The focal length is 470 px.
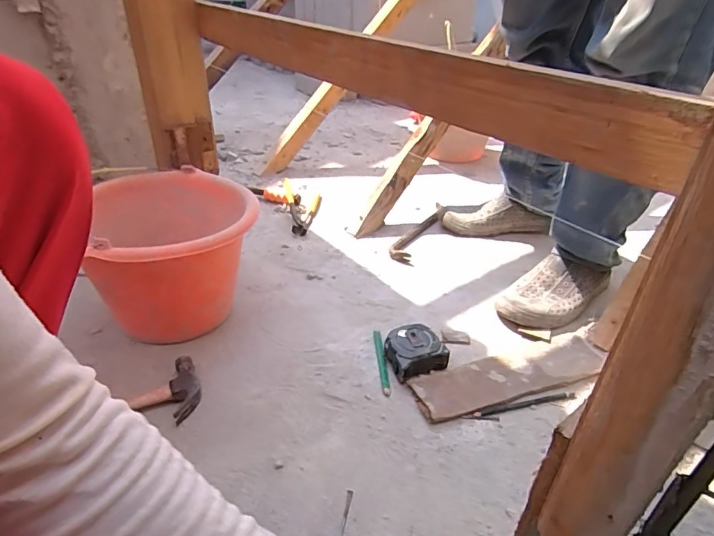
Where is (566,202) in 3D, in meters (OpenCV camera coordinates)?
(0.344, -0.108, 0.767)

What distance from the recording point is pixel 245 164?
1.378m

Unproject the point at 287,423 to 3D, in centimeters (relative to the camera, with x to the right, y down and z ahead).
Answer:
(-9.2, 20.8, 62.3)

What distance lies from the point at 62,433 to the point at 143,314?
1.493ft

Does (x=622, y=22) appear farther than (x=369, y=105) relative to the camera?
No

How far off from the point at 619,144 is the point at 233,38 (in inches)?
23.25

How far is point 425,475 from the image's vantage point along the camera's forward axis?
56.2 centimetres

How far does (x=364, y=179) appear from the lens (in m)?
1.277

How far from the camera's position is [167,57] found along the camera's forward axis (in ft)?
2.521

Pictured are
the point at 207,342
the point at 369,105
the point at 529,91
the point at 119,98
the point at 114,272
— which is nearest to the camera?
the point at 529,91

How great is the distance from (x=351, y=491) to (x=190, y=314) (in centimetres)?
35.2

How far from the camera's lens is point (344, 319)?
31.64 inches

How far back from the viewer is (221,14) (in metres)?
0.719

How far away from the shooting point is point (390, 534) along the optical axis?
0.504 meters

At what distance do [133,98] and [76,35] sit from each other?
0.146m

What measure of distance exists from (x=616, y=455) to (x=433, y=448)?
34.0 centimetres

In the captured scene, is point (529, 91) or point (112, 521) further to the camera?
point (529, 91)

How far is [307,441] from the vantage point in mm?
600

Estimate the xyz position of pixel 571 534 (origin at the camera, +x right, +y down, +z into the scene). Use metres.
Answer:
(0.153, 0.189, 0.332)

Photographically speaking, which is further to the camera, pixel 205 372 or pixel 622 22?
pixel 205 372

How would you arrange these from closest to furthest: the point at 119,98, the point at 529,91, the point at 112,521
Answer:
the point at 112,521 → the point at 529,91 → the point at 119,98

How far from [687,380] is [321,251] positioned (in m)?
0.795

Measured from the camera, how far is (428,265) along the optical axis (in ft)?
3.118
